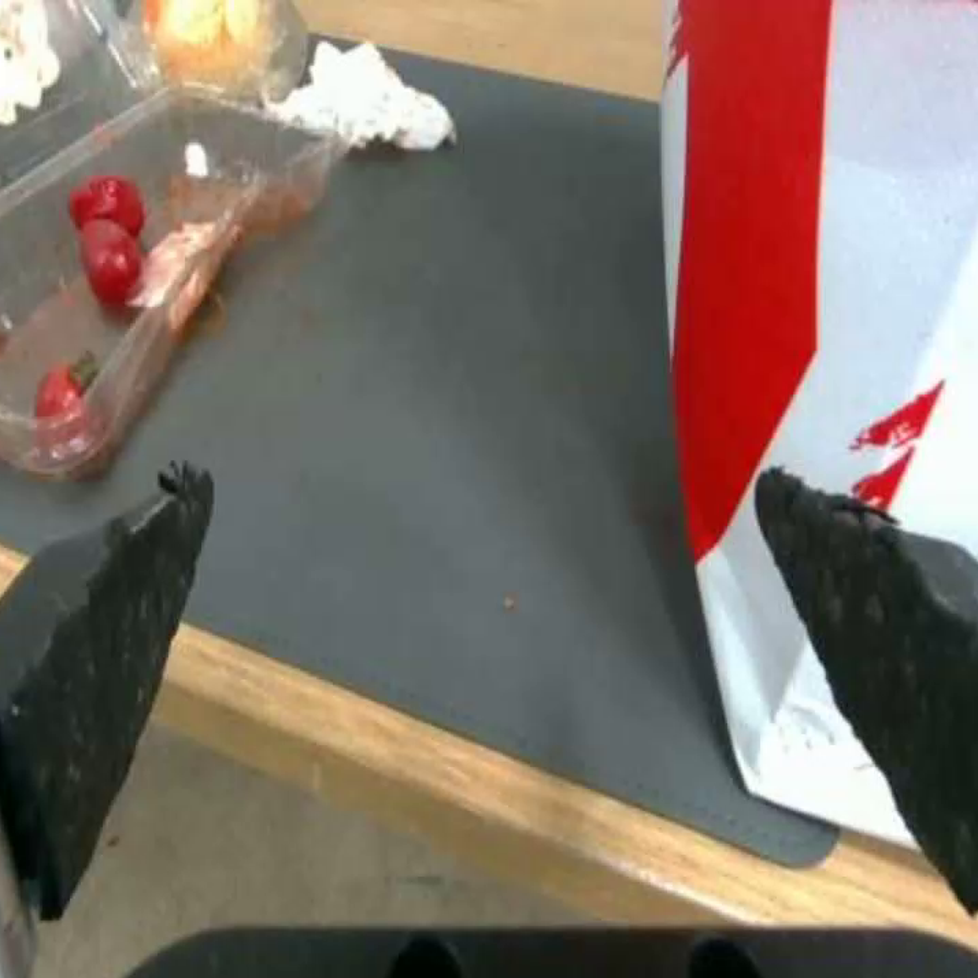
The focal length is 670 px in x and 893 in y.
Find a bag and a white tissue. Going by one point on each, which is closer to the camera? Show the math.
Bag: pixel (877, 159), depth ≈ 12.1 cm
White tissue: pixel (356, 97), depth ≈ 36.5 cm
Depths: 12.1 < 36.5
Closer: bag
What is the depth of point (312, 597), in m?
0.198
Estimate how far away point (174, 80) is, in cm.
39.0
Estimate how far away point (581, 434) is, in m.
0.244
